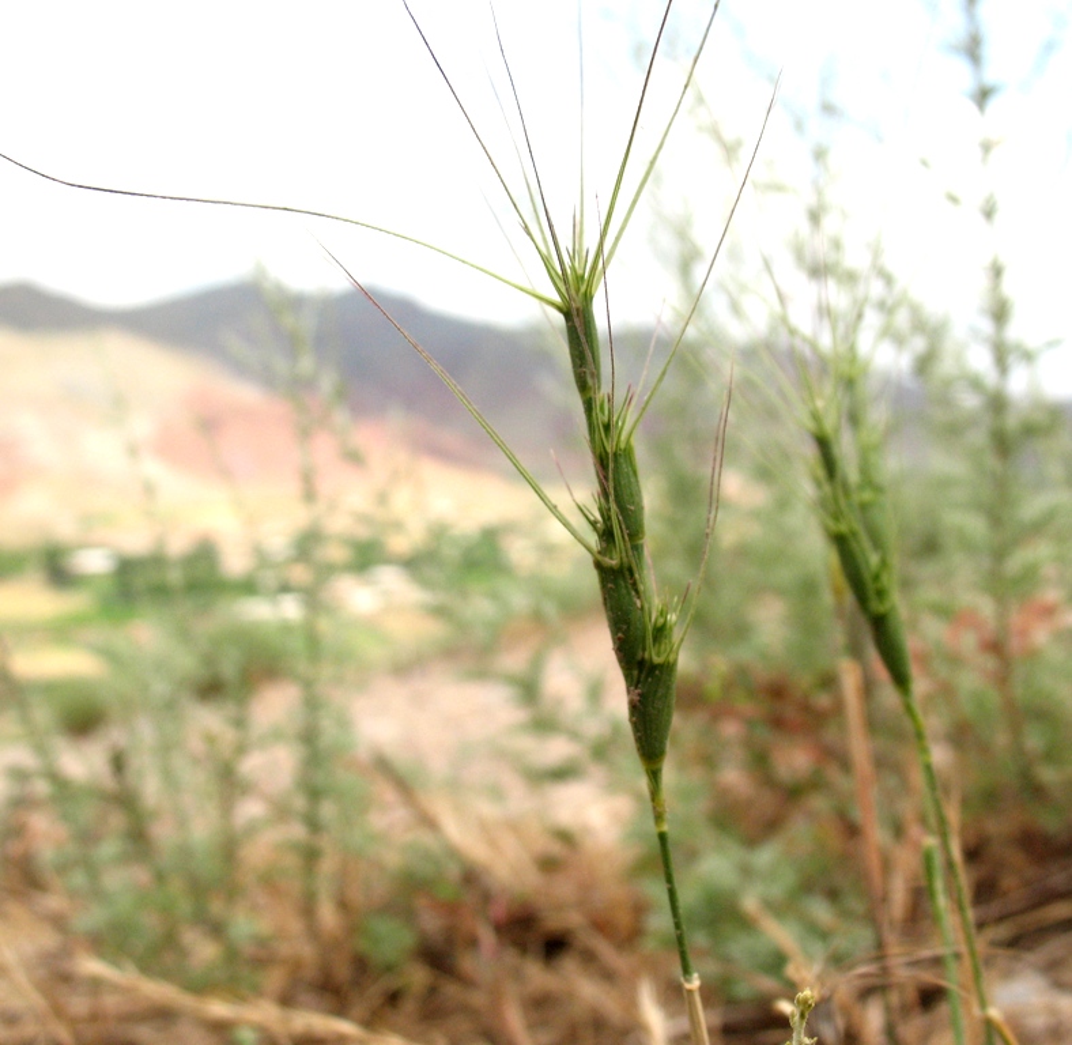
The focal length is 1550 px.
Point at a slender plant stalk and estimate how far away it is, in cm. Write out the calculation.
Location: (880, 598)
Edges: (837, 353), (989, 1044)
Size in the image = sqrt((989 - 837)**2 + (1044 - 353)**2) = 708 px
Actual size ~ 8.9 cm
Distance from the camera = focal length * actual size / size in the image = 1550 * 8.9 / 708 = 19.5 cm
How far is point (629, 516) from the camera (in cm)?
14.6
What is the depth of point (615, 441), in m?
0.144
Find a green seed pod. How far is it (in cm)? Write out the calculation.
Location: (653, 708)
Edges: (646, 768), (657, 660)
Size in the image = sqrt((657 - 646)**2 + (768 - 660)**2) = 109 px
Actual size ~ 1.0 cm
Distance from the camera = focal length * actual size / size in the image = 1550 * 1.0 / 109 = 14.2 cm
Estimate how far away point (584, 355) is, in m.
0.141
